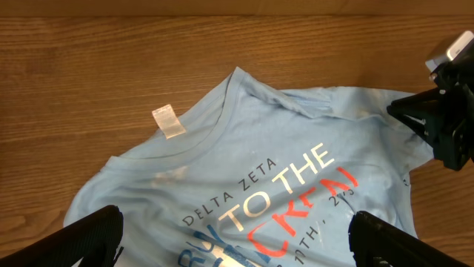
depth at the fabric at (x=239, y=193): 12.5 inches
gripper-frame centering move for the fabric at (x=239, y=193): 0.1 inches right / 5.5 inches down
